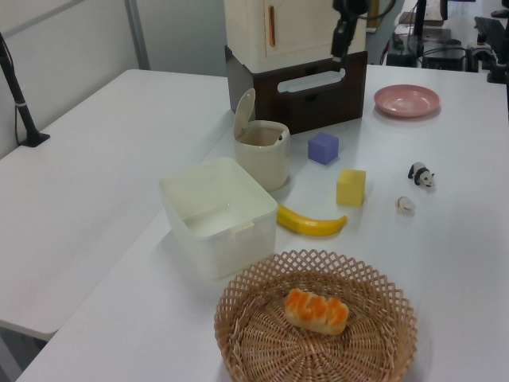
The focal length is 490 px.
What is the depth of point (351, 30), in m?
1.004
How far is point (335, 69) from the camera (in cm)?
105.8
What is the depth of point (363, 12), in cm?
97.6
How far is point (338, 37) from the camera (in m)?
0.978
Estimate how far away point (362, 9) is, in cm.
97.0
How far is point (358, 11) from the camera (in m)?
0.970
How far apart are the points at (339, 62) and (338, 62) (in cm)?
0.8
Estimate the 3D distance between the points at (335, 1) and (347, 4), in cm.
3.2
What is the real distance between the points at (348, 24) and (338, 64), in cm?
8.8
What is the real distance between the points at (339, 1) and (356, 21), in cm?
7.0
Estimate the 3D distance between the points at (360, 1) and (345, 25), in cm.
5.4
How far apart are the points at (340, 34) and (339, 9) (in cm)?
5.2
